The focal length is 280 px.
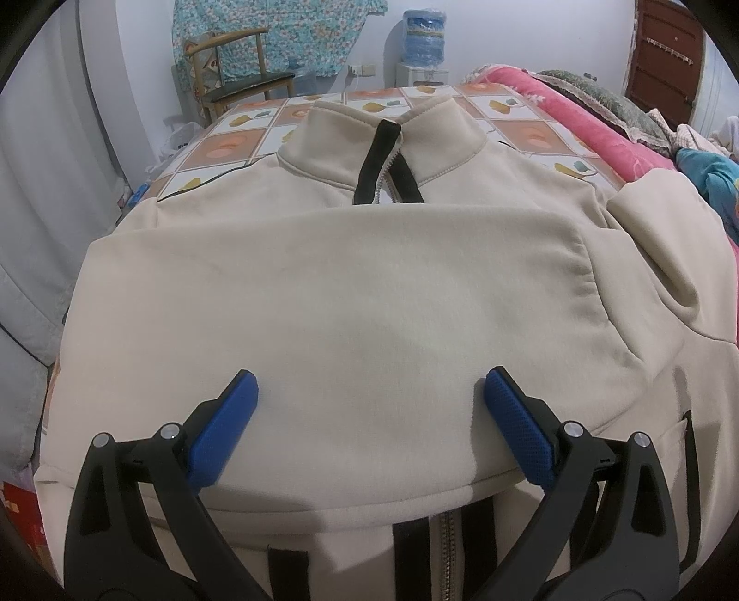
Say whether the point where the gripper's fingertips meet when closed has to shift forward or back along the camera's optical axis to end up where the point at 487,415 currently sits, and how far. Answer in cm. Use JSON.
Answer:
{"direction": "back", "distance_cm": 3.2}

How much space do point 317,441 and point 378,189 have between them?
0.159m

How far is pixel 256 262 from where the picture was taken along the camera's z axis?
0.487ft

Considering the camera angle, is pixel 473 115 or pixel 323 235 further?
pixel 473 115

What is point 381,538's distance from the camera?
0.076 metres

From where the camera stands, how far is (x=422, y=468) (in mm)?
88

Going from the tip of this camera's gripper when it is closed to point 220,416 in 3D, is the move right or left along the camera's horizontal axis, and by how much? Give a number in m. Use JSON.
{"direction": "left", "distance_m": 0.048}

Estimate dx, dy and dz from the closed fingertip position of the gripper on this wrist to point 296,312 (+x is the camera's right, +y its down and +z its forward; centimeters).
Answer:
(-3.5, -2.7, 0.0)

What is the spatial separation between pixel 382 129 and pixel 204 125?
1756 mm

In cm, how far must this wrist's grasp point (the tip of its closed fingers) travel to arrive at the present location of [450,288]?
5.4

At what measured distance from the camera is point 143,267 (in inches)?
5.66

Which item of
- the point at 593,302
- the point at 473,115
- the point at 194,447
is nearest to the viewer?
the point at 194,447

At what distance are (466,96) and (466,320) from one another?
44.4 cm

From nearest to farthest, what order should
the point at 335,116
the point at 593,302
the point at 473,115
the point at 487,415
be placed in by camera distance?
the point at 487,415 → the point at 593,302 → the point at 335,116 → the point at 473,115

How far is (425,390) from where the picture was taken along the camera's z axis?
10.6cm

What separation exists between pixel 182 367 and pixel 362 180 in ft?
0.520

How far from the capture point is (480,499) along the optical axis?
0.081m

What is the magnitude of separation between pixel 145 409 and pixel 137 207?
17.9 centimetres

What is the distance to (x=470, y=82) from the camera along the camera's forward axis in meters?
0.527

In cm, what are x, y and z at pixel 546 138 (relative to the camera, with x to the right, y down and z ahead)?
(23.8, -21.3, 28.9)

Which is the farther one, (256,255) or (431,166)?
(431,166)

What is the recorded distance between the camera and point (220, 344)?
120 mm

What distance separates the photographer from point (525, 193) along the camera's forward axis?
7.55 inches

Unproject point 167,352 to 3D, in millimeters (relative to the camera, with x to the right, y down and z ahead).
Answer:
(-103, 29, 115)

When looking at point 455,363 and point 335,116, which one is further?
point 335,116

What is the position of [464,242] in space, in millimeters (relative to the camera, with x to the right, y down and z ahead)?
(49, -28, 142)

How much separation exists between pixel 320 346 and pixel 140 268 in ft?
0.458
